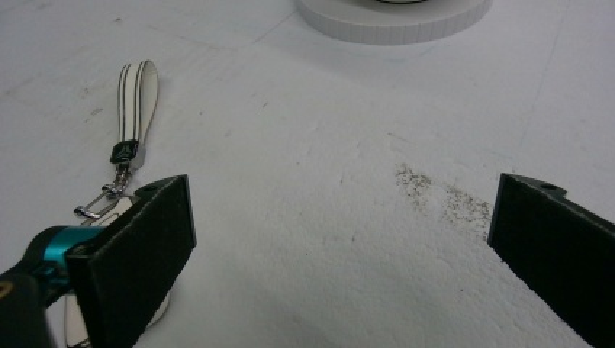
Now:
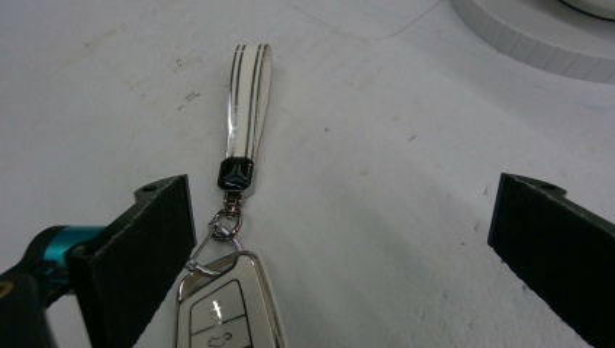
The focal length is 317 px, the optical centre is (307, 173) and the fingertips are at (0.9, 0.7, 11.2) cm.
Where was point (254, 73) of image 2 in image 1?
[136, 81]
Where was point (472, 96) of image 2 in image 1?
[311, 70]
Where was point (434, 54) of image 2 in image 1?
[285, 48]
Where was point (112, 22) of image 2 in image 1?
[30, 73]
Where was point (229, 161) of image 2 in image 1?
[120, 144]
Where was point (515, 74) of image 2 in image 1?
[343, 50]
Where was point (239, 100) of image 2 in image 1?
[126, 102]
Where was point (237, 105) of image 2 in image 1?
[124, 105]
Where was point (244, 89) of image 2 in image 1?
[129, 94]
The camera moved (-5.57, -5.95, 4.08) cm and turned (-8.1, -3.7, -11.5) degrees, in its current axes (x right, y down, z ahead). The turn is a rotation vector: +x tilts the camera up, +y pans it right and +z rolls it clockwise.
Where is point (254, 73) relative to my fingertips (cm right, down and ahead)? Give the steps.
In image 1: (136, 81)
Lens distortion: small
With the camera's turn undone = (136, 81) rotated by (8.1, 3.7, 11.5) degrees = (179, 2)
Disparity in x = 179 - 254 = -75 px
Pixels from centre = 179 - 307 = -128 px
Depth = (focal length × move right - pixels from centre × move ahead) / disparity = (317 × (-5.57) - (-128) × 4.08) / (-75) = (-1765.69 - (-522.24)) / (-75) = -1243.45 / (-75) = 16.6 cm
Right of the camera = (x - centre x) × depth / focal length = (254 - 307) × 16.6 / 317 = -2.8 cm
Down from the camera = (y - centre y) × depth / focal length = (73 - 173) × 16.6 / 317 = -5.2 cm
From the fingertips = (right, down, depth) - fingertips = (-2.8, -5.2, 16.6) - (0.9, 0.7, 11.2) = (-3.7, -5.9, 5.4) cm
Would closing now pinch that exact spot? no
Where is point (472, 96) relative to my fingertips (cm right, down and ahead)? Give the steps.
In image 1: (311, 70)
Lens distortion: small
With the camera's turn undone = (311, 70) rotated by (8.1, 3.7, 11.5) degrees = (359, 23)
Disparity in x = 359 - 472 = -113 px
Pixels from centre = 359 - 307 = 52 px
Depth = (focal length × move right - pixels from centre × move ahead) / disparity = (317 × (-5.57) - 52 × 4.08) / (-113) = (-1765.69 - 212.16) / (-113) = -1977.85 / (-113) = 17.5 cm
Right of the camera = (x - centre x) × depth / focal length = (472 - 307) × 17.5 / 317 = 9.1 cm
Down from the camera = (y - centre y) × depth / focal length = (96 - 173) × 17.5 / 317 = -4.3 cm
From the fingertips = (right, down, depth) - fingertips = (9.1, -4.3, 17.5) - (0.9, 0.7, 11.2) = (8.2, -5.0, 6.3) cm
Would closing now pinch that exact spot? no
